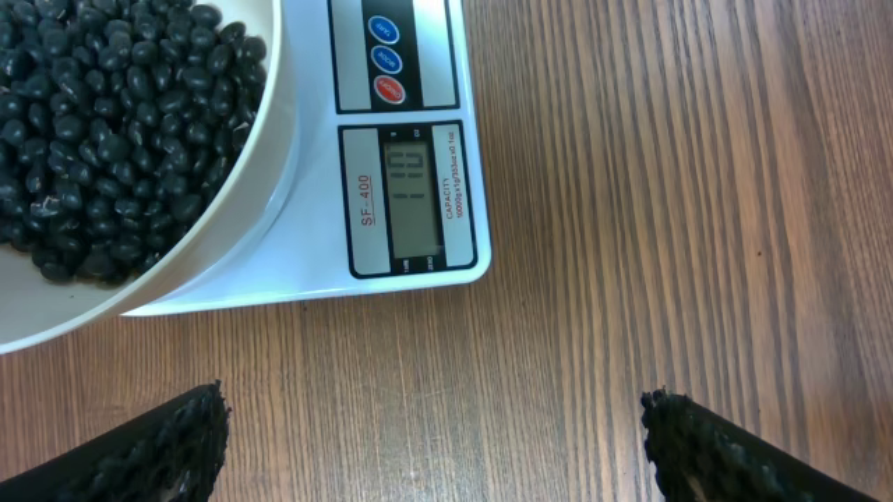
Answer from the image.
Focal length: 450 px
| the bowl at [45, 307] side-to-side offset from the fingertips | 13.7cm to the left. |
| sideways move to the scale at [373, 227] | 3.2cm to the left. |
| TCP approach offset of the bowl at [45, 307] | 5.8cm. |
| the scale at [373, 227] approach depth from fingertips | 11.2cm. |
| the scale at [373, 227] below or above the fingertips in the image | Above. |
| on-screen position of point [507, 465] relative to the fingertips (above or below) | Below. |
